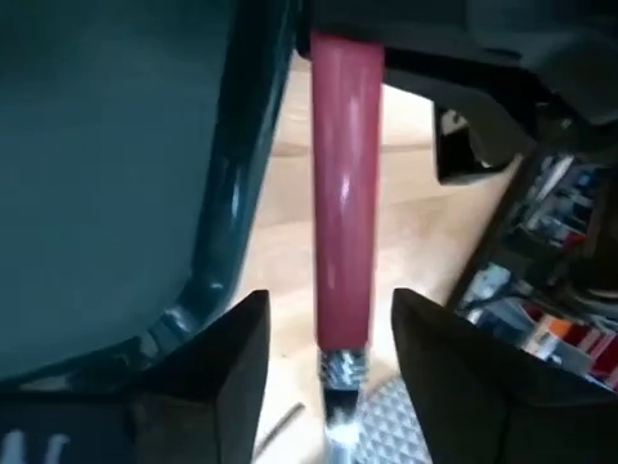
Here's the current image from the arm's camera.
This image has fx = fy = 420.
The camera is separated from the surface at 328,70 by 0.094 meters.
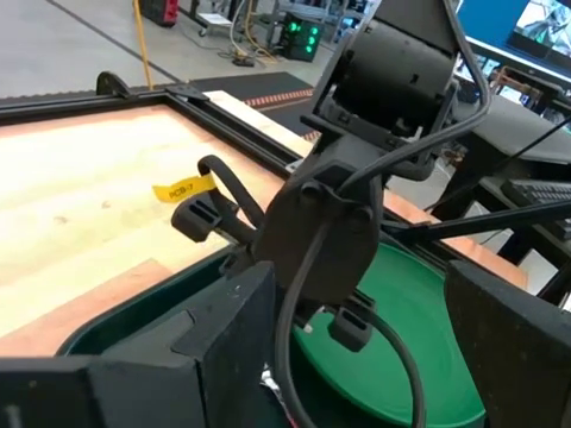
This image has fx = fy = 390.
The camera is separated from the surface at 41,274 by 0.385 meters.
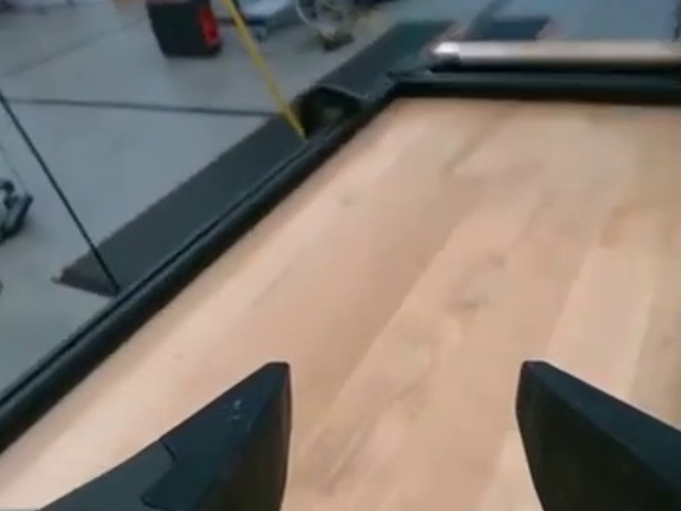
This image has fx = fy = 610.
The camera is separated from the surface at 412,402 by 0.322 meters.
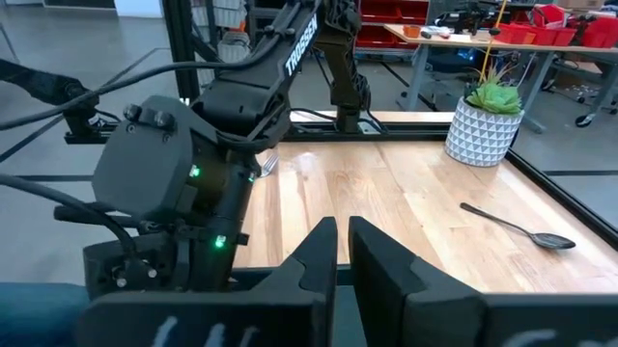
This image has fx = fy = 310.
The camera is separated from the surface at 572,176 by 2.171 meters.
